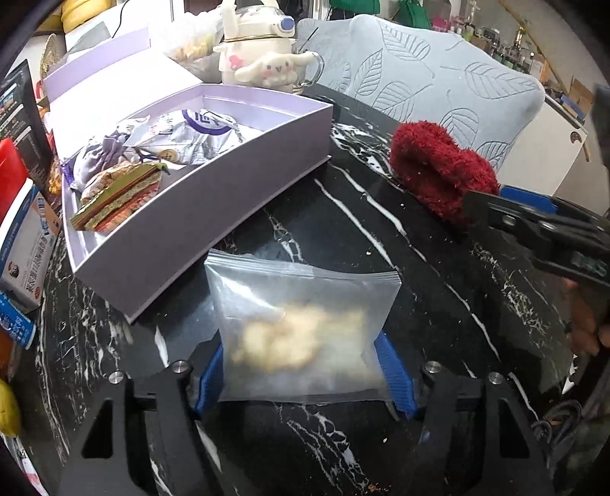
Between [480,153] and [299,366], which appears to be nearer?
[299,366]

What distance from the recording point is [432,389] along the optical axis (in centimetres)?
6.1

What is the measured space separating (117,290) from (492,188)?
0.839ft

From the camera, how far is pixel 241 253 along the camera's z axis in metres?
0.151

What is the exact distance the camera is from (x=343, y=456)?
85 millimetres

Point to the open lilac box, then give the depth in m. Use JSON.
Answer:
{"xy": [214, 225], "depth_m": 0.144}

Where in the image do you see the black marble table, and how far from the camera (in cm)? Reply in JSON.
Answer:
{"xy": [343, 237], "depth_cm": 16.2}

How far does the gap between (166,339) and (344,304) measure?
0.341 ft

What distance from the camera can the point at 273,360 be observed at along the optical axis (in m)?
0.091

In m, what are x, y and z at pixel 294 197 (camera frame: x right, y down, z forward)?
(-0.008, -0.049, 0.183)

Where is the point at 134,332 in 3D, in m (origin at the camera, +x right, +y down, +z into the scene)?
(-0.108, 0.047, 0.115)

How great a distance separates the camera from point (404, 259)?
0.153 meters

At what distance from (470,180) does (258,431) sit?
203 mm

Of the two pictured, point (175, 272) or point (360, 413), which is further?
point (175, 272)

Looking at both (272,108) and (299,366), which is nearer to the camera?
(299,366)

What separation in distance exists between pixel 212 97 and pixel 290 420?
359 millimetres

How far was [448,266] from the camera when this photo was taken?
15.1 cm

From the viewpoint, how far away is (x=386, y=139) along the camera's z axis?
255mm

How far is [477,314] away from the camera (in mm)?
129
